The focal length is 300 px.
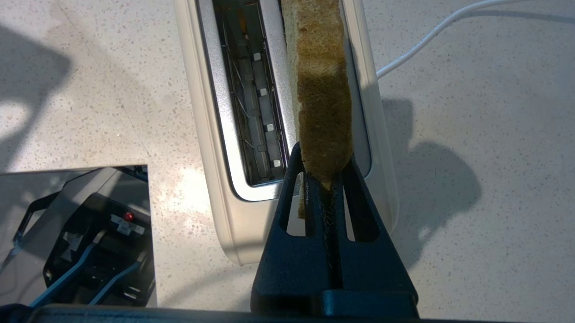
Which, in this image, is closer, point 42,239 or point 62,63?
point 62,63

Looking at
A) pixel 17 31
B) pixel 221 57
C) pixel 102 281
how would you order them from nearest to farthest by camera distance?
pixel 221 57 → pixel 17 31 → pixel 102 281

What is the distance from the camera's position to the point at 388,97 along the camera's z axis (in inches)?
14.50

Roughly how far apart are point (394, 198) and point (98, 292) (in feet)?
3.30

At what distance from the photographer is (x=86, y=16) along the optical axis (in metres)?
0.34

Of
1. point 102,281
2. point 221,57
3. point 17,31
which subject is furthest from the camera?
point 102,281

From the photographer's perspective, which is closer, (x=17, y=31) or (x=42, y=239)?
(x=17, y=31)

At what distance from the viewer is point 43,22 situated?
341 millimetres

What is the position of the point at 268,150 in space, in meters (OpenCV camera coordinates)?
(-0.012, -0.007, 0.199)

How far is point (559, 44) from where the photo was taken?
37.7 centimetres

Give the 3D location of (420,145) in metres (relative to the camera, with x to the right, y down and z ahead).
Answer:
(0.165, -0.020, 0.370)

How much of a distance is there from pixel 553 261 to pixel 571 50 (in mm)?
272

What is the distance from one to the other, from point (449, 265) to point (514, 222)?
0.334 feet

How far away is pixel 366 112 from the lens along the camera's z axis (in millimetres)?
196

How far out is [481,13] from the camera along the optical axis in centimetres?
37.3

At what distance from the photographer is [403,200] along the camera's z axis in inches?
14.48

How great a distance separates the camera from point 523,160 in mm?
377

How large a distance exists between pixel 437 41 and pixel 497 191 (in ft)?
0.67

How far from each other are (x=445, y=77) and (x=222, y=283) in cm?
37.2

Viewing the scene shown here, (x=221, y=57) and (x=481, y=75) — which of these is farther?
(x=481, y=75)

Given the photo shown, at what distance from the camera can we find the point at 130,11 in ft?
1.14

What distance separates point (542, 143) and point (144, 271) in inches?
42.09

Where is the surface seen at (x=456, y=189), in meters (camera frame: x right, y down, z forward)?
(0.213, 0.035, 0.372)
